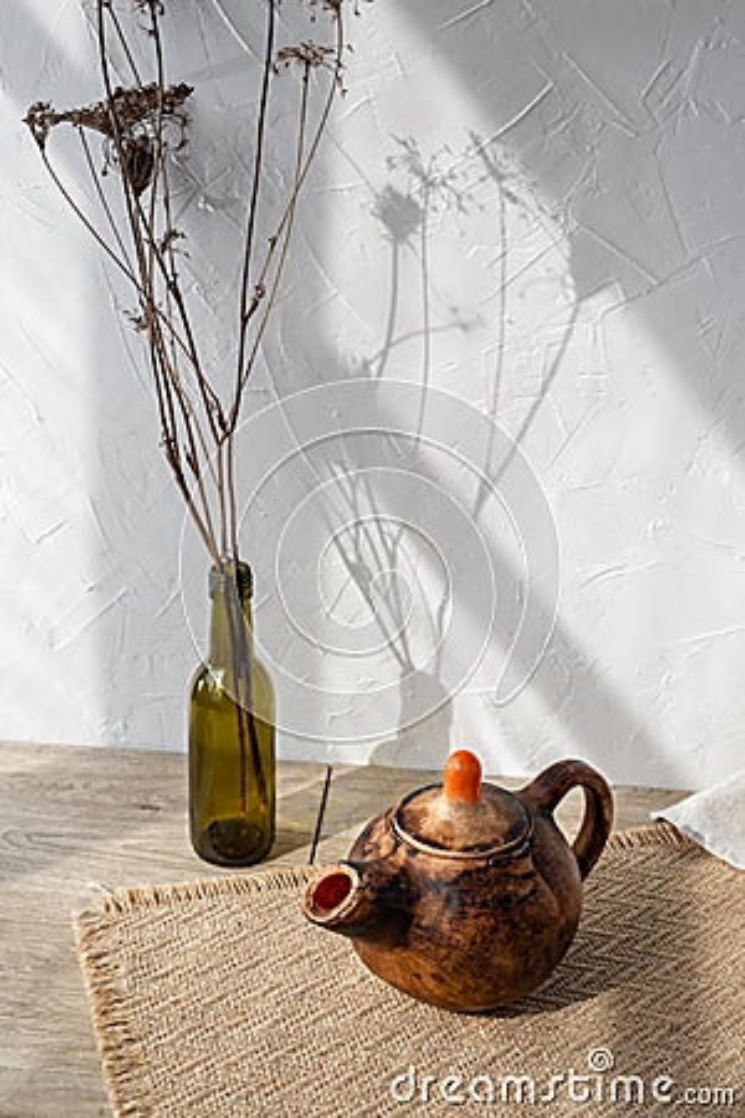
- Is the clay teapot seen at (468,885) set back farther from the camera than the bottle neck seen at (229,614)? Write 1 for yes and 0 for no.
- 0
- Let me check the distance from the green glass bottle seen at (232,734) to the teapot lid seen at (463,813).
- 29.0 cm or so.
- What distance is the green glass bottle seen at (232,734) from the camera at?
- Somewhere near 181.3 cm.
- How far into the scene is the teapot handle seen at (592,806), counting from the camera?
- Looks like 165.9 cm.
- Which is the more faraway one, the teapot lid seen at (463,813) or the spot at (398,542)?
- The spot at (398,542) is further.
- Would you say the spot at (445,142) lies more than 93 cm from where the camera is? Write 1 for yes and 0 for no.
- 1
